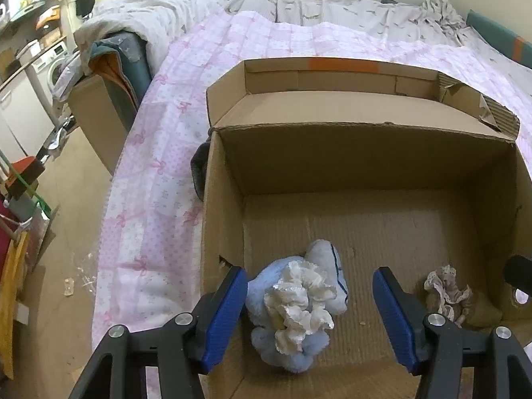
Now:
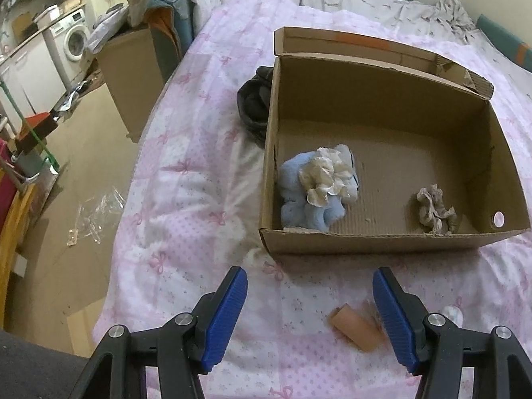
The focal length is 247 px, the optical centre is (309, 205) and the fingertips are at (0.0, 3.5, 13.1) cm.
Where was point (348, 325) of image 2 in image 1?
out of view
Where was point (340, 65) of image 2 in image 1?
[305, 129]
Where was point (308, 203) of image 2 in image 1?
[278, 349]
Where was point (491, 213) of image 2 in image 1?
[513, 288]
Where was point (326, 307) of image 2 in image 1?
out of view
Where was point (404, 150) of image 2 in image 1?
[406, 217]
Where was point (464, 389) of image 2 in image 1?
out of view
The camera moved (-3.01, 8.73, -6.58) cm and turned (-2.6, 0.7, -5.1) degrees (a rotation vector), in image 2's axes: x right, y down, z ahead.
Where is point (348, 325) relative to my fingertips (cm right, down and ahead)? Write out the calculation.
In image 1: out of view, so can't triangulate
Estimated depth ≈ 19.8 cm
Right of the camera ≈ 3.4 cm
Down from the camera ≈ 10.7 cm
From the fingertips = (right, down, depth) - fingertips = (3.4, 10.7, 19.8) - (0.0, 3.5, 13.1) = (3.4, 7.2, 6.7) cm
Is that point where the fingertips would close? no
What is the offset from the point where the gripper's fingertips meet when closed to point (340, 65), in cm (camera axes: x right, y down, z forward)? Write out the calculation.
In image 1: (305, 129)
Lens distortion: too large to triangulate
Estimated depth ≈ 22.7 cm
Right of the camera ≈ 3.1 cm
Down from the camera ≈ -14.6 cm
From the fingertips = (right, down, depth) - fingertips = (3.1, -14.6, 22.7) - (0.0, 3.5, 13.1) = (3.1, -18.1, 9.6) cm
Is that point where the fingertips would close? no
